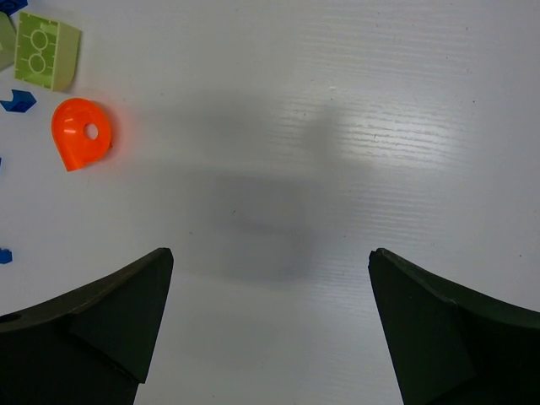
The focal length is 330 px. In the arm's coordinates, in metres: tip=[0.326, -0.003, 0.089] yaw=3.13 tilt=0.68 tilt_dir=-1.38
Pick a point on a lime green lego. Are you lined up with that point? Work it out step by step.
Lime green lego: pixel (47, 42)
Going straight down, the gripper lands at: (293, 209)
Error right in the image ≈ -0.169 m
Error up in the image ≈ 0.120 m
Image right, in the arm's axes = (cos(yaw), sin(yaw)) = (cos(3.13), sin(3.13)) = (-1.000, 0.012)
Image up, in the arm's axes = (-sin(yaw), cos(yaw)) = (-0.012, -1.000)
Move = error right × image right + error up × image up = -0.169 × (-1.000, 0.012) + 0.120 × (-0.012, -1.000) = (0.168, -0.122) m
New position = tip + move = (0.326, -0.003) + (0.168, -0.122) = (0.494, -0.125) m
Length of the move = √(0.168² + (-0.122)²) = 0.208 m
Lined up (within 0.02 m)? 0.208 ≥ 0.02, so no
